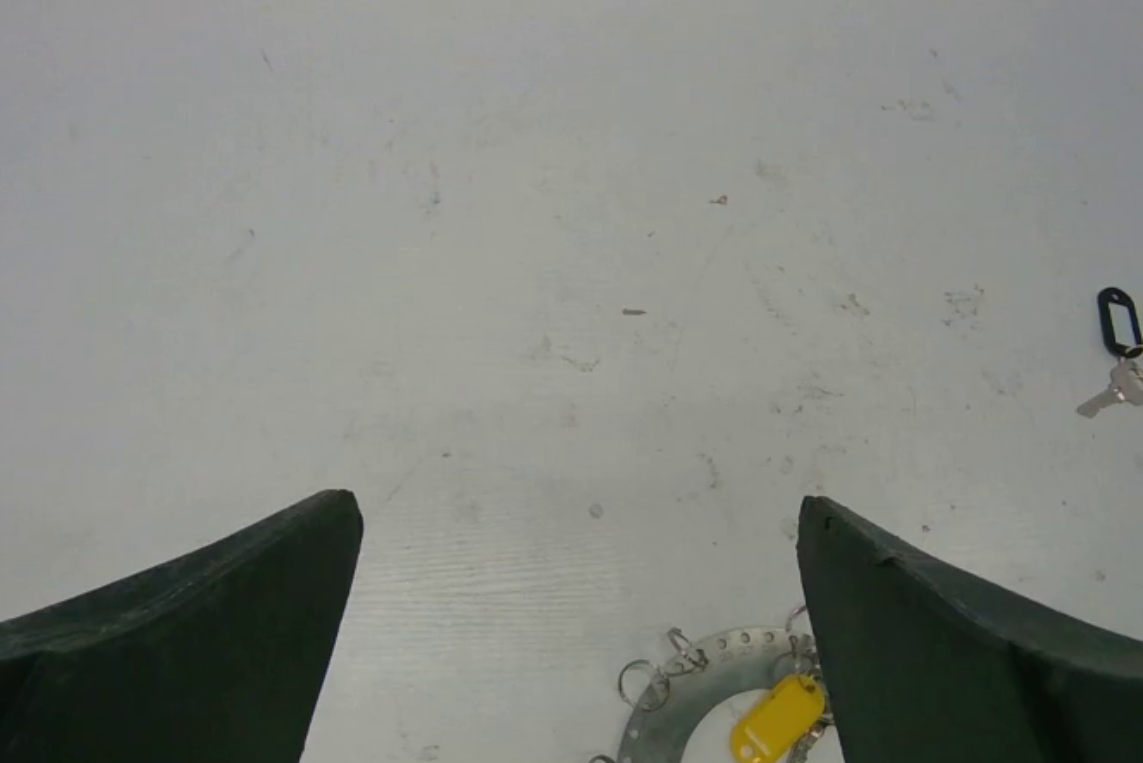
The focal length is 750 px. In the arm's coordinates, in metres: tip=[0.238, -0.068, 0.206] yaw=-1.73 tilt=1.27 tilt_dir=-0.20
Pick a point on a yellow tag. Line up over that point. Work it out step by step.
Yellow tag: at (777, 720)
Where the gripper would land: (532, 626)
Offset right in the image ≈ 0.110 m
Offset up in the image ≈ -0.039 m
Image right, in the arm's axes = (cos(yaw), sin(yaw)) = (cos(-1.73), sin(-1.73)) = (-0.159, -0.987)
Image up, in the arm's axes = (-sin(yaw), cos(yaw)) = (0.987, -0.159)
Move = offset right × image right + offset up × image up = 0.110 × (-0.159, -0.987) + (-0.039) × (0.987, -0.159) = (-0.056, -0.102) m
Target = tip + move = (0.238, -0.068) + (-0.056, -0.102) = (0.182, -0.170) m
Distance to move = √((-0.056)² + (-0.102)²) = 0.116 m
Lined up already (within 0.02 m)? 0.116 ≥ 0.02, so no
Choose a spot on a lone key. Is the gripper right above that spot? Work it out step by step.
Lone key: at (1121, 352)
Where the gripper would land: (532, 626)
Offset right in the image ≈ 0.330 m
Offset up in the image ≈ 0.159 m
Image right, in the arm's axes = (cos(yaw), sin(yaw)) = (cos(-1.73), sin(-1.73)) = (-0.159, -0.987)
Image up, in the arm's axes = (-sin(yaw), cos(yaw)) = (0.987, -0.159)
Move = offset right × image right + offset up × image up = 0.330 × (-0.159, -0.987) + 0.159 × (0.987, -0.159) = (0.104, -0.351) m
Target = tip + move = (0.238, -0.068) + (0.104, -0.351) = (0.342, -0.419) m
Distance to move = √(0.104² + (-0.351)²) = 0.366 m
Lined up (within 0.02 m)? 0.366 ≥ 0.02, so no
